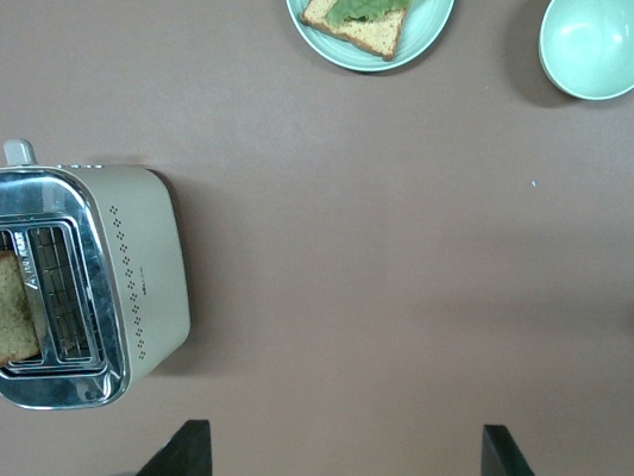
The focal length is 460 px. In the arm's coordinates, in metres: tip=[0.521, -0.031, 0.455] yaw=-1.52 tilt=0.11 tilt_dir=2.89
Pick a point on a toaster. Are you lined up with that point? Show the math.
Toaster: at (88, 229)
Where the gripper would land: (379, 256)
Offset right in the picture: about -0.274 m
Offset up in the picture: about 0.057 m
Picture right, in the arm's axes = (cos(yaw), sin(yaw)) = (cos(-1.52), sin(-1.52)) = (0.051, -0.999)
Picture up, in the arm's axes = (-sin(yaw), cos(yaw)) = (0.999, 0.051)
Move = offset right * picture right + offset up * picture up = -0.274 * (0.051, -0.999) + 0.057 * (0.999, 0.051) = (0.043, 0.277) m
Goal = tip + move = (0.521, -0.031) + (0.043, 0.277) = (0.564, 0.246) m
Length of the move = sqrt(0.043^2 + 0.277^2) = 0.280 m
Lined up (within 0.02 m)? 0.280 >= 0.02, so no
